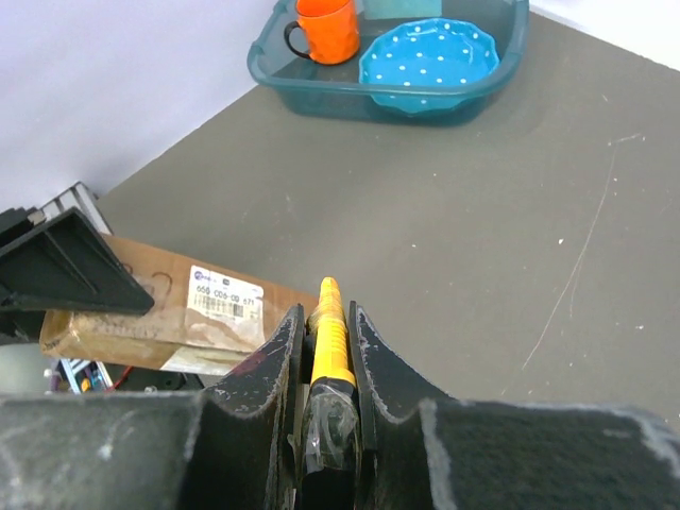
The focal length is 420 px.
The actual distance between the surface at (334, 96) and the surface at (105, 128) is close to 35.8 cm.
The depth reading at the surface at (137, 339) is 28.0 cm.
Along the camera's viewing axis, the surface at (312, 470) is 7.3 cm out.
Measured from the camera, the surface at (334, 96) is 56.6 cm away.
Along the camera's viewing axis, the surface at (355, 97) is 56.3 cm out.
